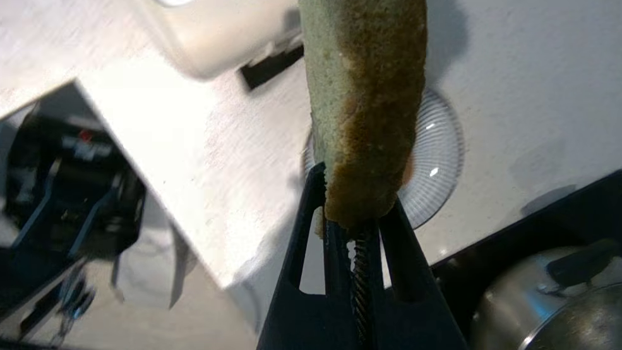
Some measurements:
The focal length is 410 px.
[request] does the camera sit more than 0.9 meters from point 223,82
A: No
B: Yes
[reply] A: No
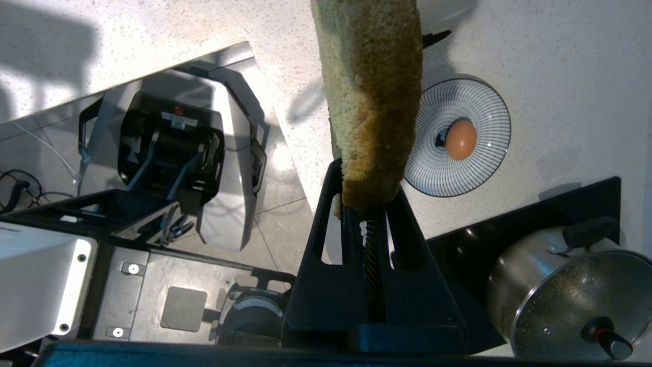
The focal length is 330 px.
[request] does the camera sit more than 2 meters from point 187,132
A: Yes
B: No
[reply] B: No
